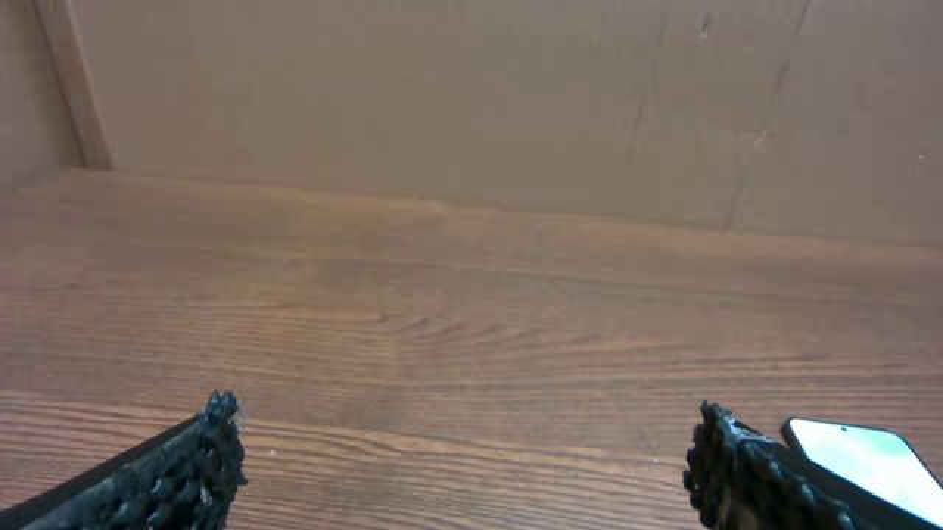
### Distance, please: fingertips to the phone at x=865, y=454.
335 mm

